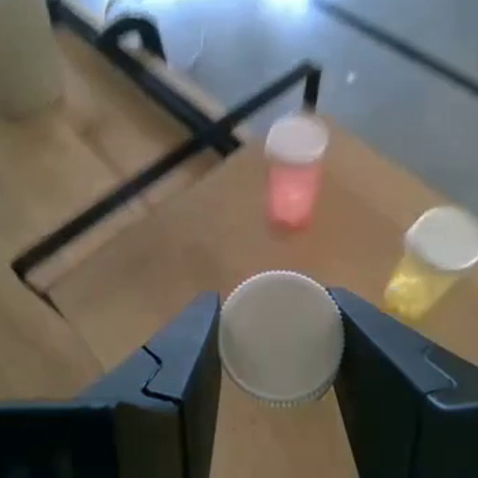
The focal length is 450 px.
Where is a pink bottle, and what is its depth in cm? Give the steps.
Pixel: (298, 138)
Edges: (269, 167), (322, 176)
Apparent size = sqrt((322 - 269)^2 + (176 - 167)^2) = 54 px
True size ≈ 2.6 cm
Depth = focal length * true size / apparent size = 450 * 2.6 / 54 = 21.7 cm
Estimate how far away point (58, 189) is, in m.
0.463
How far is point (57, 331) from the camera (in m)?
0.381
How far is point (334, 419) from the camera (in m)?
0.195
